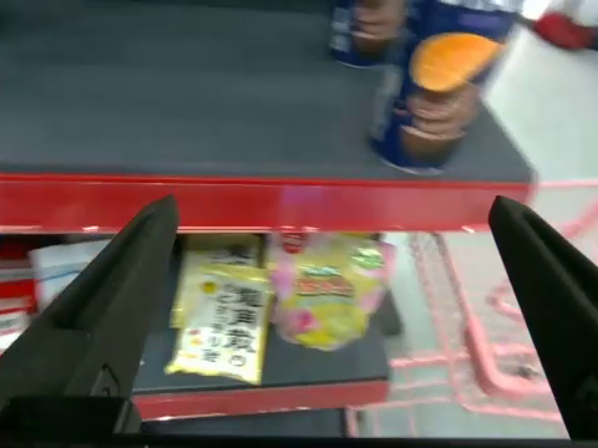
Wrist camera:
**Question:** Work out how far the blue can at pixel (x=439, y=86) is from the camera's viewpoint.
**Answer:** Somewhere near 24.8 centimeters.

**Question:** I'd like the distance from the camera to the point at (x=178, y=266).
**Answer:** 70.2 centimeters.

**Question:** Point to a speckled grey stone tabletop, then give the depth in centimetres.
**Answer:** I'd need a view that shows the speckled grey stone tabletop, and this one doesn't.

